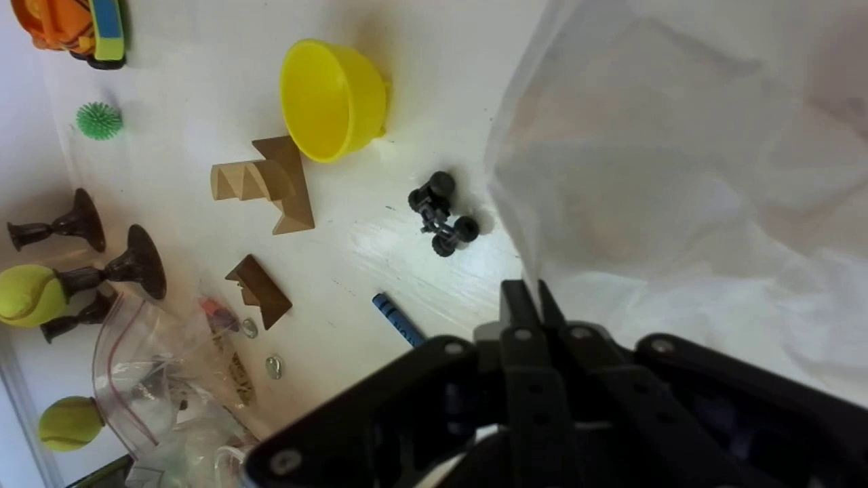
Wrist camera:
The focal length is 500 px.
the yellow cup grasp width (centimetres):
5.8
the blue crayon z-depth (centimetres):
31.6
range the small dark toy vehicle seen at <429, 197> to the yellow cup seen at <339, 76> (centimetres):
7.9
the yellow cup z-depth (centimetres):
25.7
